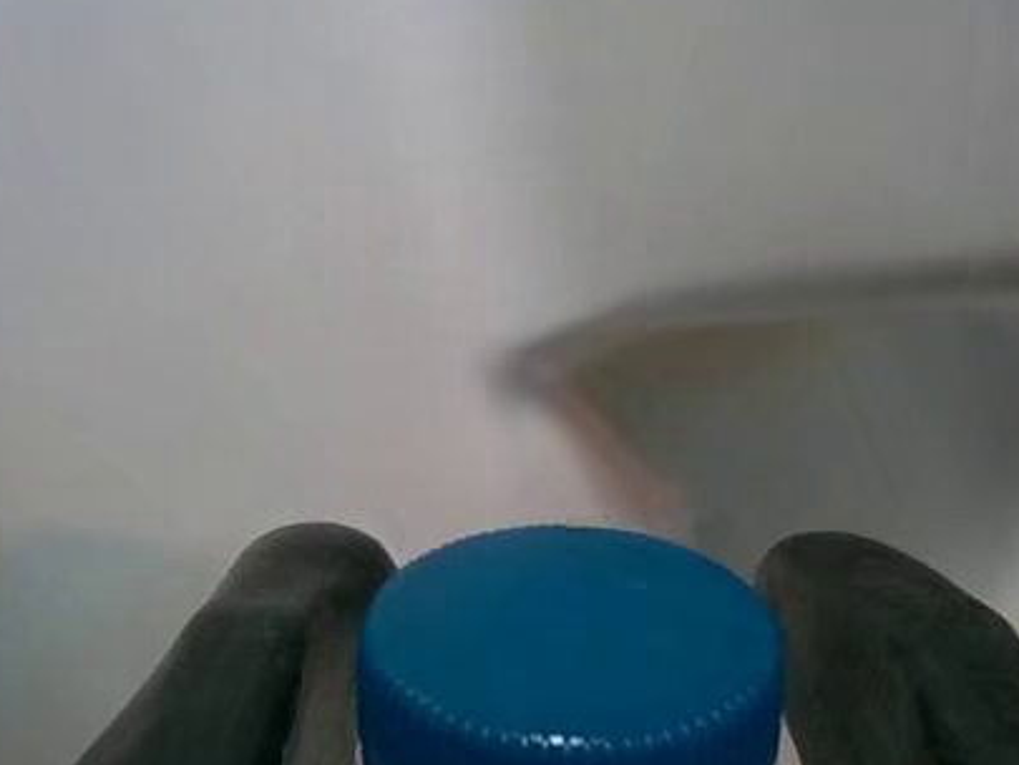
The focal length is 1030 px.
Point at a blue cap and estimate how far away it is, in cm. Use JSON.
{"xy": [572, 683], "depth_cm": 6.9}
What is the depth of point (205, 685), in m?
0.070
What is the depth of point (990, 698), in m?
0.067
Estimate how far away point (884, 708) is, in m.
0.073
